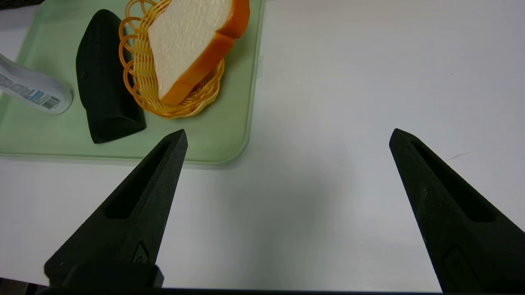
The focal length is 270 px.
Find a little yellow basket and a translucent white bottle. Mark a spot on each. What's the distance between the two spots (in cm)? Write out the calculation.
Little yellow basket: at (139, 68), depth: about 30.1 cm
Translucent white bottle: at (26, 84), depth: about 31.2 cm
Difference across the image: about 14.0 cm
Depth difference = 31.2 - 30.1 = 1.1 cm
Total distance = sqrt(difference across the image^2 + depth difference^2) = sqrt(14.0^2 + 1.1^2) = 14.0 cm
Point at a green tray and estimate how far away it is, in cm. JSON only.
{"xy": [39, 134], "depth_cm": 36.2}
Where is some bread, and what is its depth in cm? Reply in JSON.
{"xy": [194, 31], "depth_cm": 25.6}
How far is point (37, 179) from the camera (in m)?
0.343
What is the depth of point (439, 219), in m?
0.081
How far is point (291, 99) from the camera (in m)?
0.295
